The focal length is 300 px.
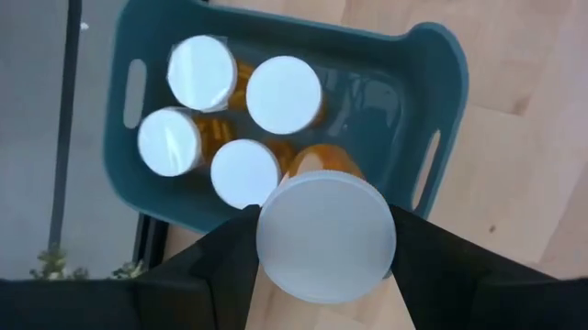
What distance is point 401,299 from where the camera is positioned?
237 mm

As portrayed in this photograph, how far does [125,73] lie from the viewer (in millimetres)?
189

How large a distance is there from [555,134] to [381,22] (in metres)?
0.141

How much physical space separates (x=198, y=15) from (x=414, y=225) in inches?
7.55

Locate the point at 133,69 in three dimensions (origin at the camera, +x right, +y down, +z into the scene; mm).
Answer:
(-109, -66, 197)

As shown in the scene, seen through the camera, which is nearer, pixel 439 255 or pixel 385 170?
pixel 439 255

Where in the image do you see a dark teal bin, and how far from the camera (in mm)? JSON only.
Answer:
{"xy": [432, 82], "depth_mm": 174}

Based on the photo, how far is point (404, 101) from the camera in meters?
0.216

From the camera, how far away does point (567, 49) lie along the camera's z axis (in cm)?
19.0

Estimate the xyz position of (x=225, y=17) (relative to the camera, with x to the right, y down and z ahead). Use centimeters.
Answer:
(-4.8, -10.1, 19.8)

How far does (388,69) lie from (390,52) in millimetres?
27

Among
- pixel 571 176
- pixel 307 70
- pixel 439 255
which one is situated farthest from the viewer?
pixel 571 176

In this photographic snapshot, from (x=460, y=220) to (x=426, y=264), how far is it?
6.63 inches

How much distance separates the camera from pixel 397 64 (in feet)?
0.651

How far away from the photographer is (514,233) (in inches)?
8.34

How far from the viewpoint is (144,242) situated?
274 millimetres

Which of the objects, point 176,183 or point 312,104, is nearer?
point 312,104

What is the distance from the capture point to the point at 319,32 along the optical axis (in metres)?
0.183
